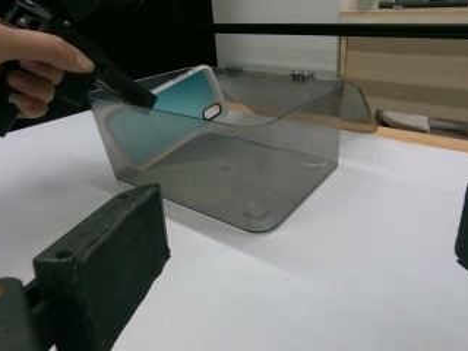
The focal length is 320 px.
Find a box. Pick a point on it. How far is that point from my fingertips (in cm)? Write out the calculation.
Where the fingertips would meet: pixel (307, 199), depth ~ 11.2 cm
Box: pixel (239, 164), depth ~ 24.3 cm
Ahead = object depth - fingertip depth = 24.3 - 11.2 = 13.1 cm
Right of the fingertips ~ -4.2 cm
Down from the fingertips ~ -1.7 cm
Distance = sqrt(ahead**2 + right**2 + down**2) = sqrt(13.1**2 + (-4.2)**2 + (-1.7)**2) = 13.9 cm
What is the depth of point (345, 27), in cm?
109.7
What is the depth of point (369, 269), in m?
0.23
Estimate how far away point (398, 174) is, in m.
0.35
